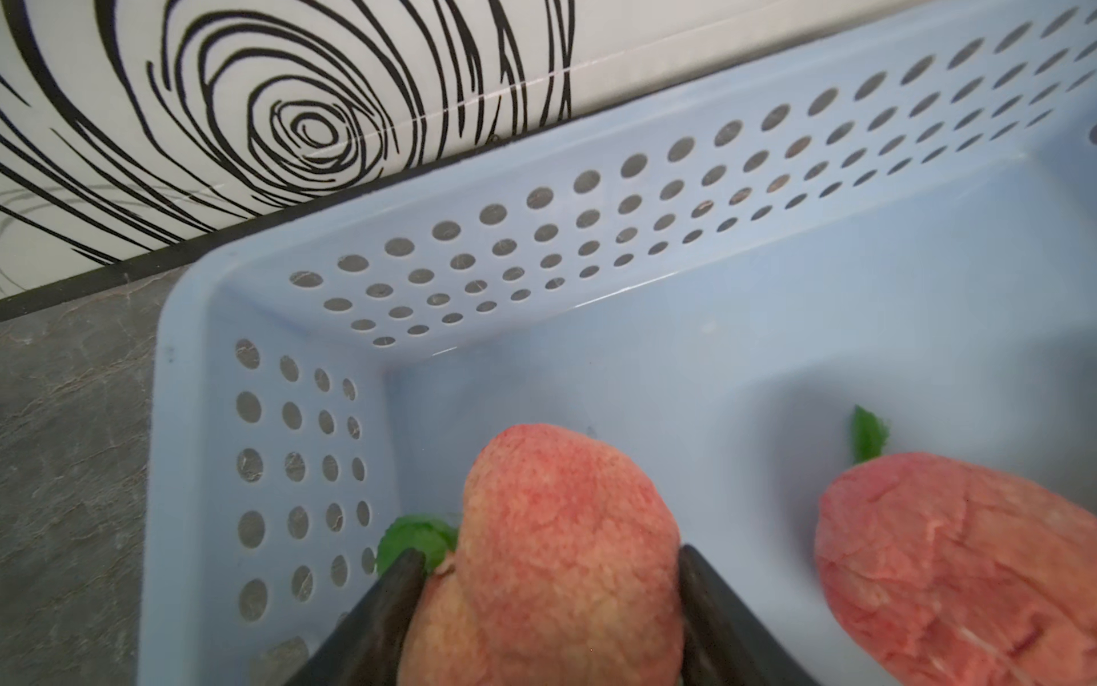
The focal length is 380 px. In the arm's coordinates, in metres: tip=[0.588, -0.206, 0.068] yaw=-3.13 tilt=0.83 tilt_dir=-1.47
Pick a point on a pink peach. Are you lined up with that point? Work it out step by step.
Pink peach: pixel (558, 487)
Where the gripper would land if lowered straight down: (545, 563)
Gap right in the image ≈ 0.004 m
Gap up in the image ≈ 0.016 m
Image right, in the arm's axes = (cos(yaw), sin(yaw)) = (cos(-3.13), sin(-3.13)) = (-1.000, -0.012)
Image up, in the arm's axes = (-sin(yaw), cos(yaw)) = (0.012, -1.000)
Move = gap right * image right + gap up * image up = 0.004 * (-1.000, -0.012) + 0.016 * (0.012, -1.000) = (-0.004, -0.016) m
Goal = tip + move = (0.588, -0.206) + (-0.004, -0.016) = (0.584, -0.222) m
Distance to move = sqrt((-0.004)^2 + (-0.016)^2) = 0.016 m
Lined up (within 0.02 m)? 0.016 < 0.02, so yes
